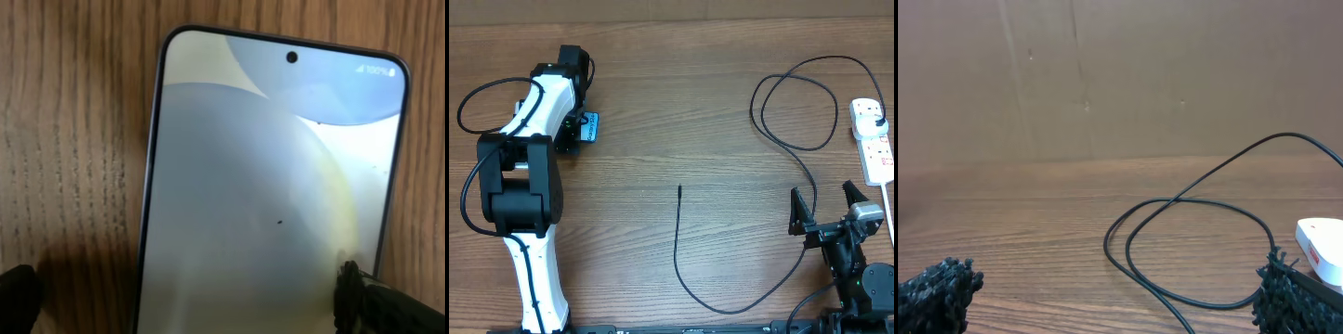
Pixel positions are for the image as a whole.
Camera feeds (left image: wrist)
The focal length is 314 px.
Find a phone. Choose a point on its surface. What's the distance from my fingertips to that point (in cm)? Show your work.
Where the fingertips would meet: pixel (188, 284), depth ~ 9.5 cm
Phone: pixel (269, 193), depth ~ 10.4 cm
Forward = object depth - fingertip depth = 10.4 - 9.5 = 0.9 cm
Right of the fingertips ~ 2.7 cm
Down from the fingertips ~ -2.7 cm
Distance = sqrt(forward**2 + right**2 + down**2) = sqrt(0.9**2 + 2.7**2 + (-2.7)**2) = 3.9 cm
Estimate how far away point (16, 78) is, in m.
0.10
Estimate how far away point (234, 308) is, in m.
0.11
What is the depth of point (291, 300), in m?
0.11
